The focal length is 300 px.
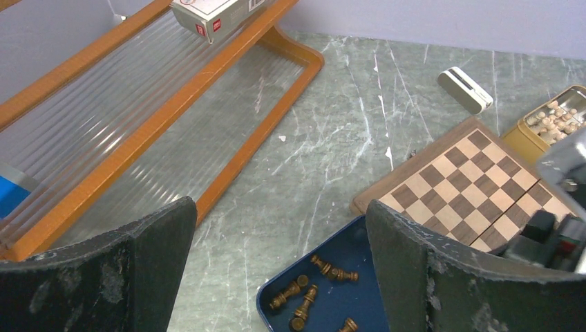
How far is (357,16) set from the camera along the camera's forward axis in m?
0.597

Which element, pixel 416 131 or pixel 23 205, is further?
pixel 416 131

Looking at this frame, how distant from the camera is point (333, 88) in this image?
55.4 cm

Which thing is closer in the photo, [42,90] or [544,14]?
[42,90]

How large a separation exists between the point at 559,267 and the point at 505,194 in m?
0.348

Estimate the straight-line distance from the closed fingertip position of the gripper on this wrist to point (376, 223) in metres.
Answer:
0.048

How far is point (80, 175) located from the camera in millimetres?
272

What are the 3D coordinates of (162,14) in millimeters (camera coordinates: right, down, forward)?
(-164, -194, 374)

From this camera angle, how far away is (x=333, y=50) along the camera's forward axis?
60.2 cm

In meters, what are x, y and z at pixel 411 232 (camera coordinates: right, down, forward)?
(0.039, 0.021, 0.097)

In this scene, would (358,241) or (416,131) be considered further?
(416,131)

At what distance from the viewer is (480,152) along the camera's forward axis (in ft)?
1.583

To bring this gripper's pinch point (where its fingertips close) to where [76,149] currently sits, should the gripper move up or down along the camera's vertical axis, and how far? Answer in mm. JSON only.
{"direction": "up", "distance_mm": 36}

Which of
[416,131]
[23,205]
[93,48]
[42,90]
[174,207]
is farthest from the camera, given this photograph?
[416,131]

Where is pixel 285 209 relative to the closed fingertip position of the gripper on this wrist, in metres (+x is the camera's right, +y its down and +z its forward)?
(-0.004, 0.043, 0.284)

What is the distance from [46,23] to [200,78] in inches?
14.42

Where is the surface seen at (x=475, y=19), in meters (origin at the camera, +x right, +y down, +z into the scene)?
(0.368, -0.299, 0.593)

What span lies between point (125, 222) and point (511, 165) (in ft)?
1.937

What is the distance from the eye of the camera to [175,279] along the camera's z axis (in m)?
0.123

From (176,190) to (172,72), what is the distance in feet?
0.555

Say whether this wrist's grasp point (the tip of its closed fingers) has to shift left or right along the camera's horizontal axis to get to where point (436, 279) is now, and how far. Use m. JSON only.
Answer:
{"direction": "right", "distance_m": 0.043}

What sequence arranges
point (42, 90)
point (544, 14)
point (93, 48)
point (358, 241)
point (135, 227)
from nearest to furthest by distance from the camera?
point (135, 227)
point (42, 90)
point (93, 48)
point (358, 241)
point (544, 14)

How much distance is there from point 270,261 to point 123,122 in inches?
9.59

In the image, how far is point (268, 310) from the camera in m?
0.361

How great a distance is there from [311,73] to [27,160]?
41.6cm

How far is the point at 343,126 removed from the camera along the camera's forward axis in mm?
514

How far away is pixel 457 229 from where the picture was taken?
41.5cm
